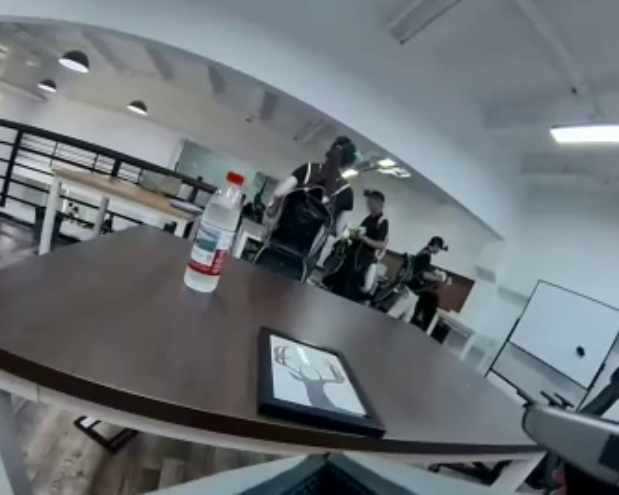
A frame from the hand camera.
> I want to know how far the spot at x=463, y=155 is from the camera.
A. 473 cm B. 337 cm
B
> Which of the spot at x=281, y=313 and the spot at x=177, y=93 is at the greater distance from the camera?
A. the spot at x=177, y=93 B. the spot at x=281, y=313
A
> The spot at x=549, y=387 is less than 100 cm from camera, true?
A. No B. Yes
A
> I need to know which of the spot at x=534, y=294 and the spot at x=255, y=481 is farther from the camera.
A. the spot at x=255, y=481 B. the spot at x=534, y=294
B
> depth from camera for the spot at x=385, y=187
A. 1204 cm B. 601 cm C. 300 cm
B
> Could you tell me how far apart the spot at x=463, y=155 and the spot at x=385, y=187 really are?
A. 575 cm B. 2689 cm C. 266 cm D. 1243 cm
C
